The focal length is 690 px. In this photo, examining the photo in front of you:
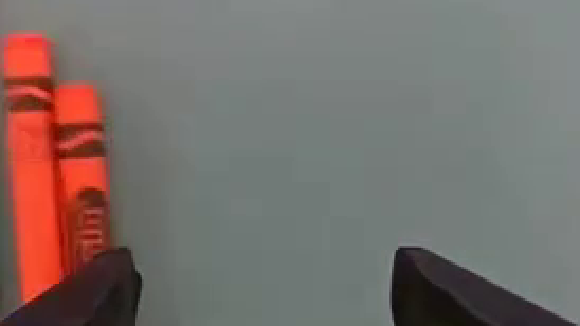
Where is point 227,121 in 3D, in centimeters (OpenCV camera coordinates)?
(-1.1, -0.7, 12.1)

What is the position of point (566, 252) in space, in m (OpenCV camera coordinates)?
(0.047, 0.016, 0.125)

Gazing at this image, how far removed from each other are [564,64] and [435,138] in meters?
0.03

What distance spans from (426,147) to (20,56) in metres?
0.07

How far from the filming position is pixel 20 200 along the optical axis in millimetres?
115

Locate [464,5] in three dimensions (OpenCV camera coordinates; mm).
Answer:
(30, -28, 126)

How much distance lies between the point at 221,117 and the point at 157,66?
0.01 m

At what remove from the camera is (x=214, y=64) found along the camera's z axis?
0.12 m

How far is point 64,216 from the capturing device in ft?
0.38

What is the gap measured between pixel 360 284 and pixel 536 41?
0.173 feet

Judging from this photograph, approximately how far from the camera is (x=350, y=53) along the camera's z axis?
0.406 feet

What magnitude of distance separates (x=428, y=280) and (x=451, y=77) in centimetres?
4.5

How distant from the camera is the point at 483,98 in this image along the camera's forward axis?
0.13 meters

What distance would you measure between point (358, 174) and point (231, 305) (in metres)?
0.03

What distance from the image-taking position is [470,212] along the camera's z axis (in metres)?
0.12

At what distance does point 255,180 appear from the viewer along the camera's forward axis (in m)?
0.12

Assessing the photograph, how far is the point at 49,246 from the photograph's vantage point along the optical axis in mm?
115

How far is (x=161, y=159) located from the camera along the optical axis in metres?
0.12
